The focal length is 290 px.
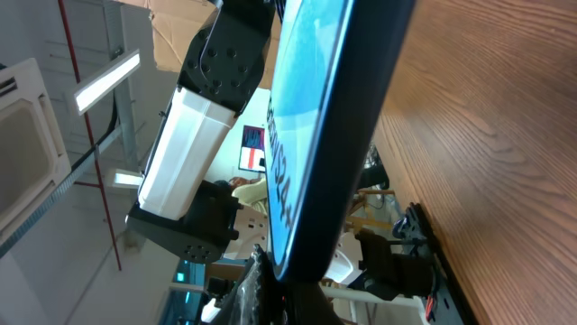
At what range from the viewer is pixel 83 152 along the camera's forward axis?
346.5 cm

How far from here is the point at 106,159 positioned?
3878 millimetres

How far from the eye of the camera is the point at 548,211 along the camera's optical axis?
32.8 cm

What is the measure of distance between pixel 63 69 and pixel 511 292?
162.02 inches

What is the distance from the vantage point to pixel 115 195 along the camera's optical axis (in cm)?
415.4

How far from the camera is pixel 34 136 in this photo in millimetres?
1992

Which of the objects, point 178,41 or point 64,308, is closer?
point 178,41

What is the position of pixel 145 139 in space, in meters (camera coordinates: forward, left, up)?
(4.510, 2.169, 0.335)

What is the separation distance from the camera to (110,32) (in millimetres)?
3293

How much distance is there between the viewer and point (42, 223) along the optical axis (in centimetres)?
312.3

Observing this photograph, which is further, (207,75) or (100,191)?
(100,191)

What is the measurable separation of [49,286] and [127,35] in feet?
10.192

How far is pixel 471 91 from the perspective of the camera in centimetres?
48.5

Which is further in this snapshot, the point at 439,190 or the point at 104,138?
the point at 104,138

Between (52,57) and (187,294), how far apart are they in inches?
139.71

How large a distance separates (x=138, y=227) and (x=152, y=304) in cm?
465.4

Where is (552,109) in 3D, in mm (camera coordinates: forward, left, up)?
(345, -317, 61)
